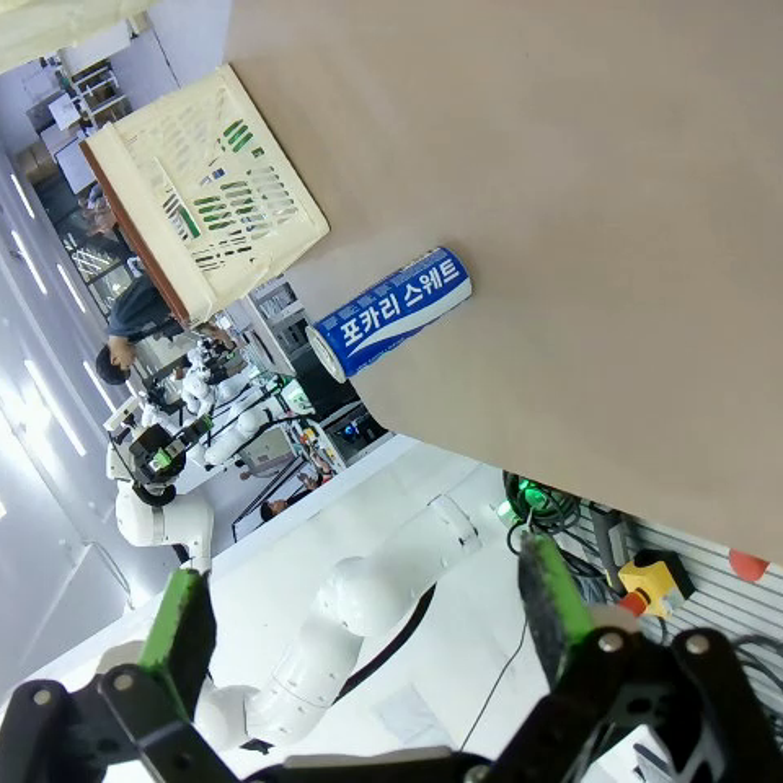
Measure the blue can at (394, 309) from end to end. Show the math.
Physical size ≈ 13.7 cm
Edge pixels: (319, 358), (462, 266)
Size in pixels = √((462 − 319)² + (358 − 266)²) = 170 px
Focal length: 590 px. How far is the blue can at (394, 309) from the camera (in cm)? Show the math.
Distance from the camera = focal length × physical size ÷ size in pixels = 590 × 13.7 ÷ 170 = 47.5 cm
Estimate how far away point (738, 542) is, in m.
0.340
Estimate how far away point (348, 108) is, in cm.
47.1
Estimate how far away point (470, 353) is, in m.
0.562
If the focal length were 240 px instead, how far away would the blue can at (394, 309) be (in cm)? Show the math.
Distance from the camera = focal length × physical size ÷ size in pixels = 240 × 13.7 ÷ 170 = 19.3 cm
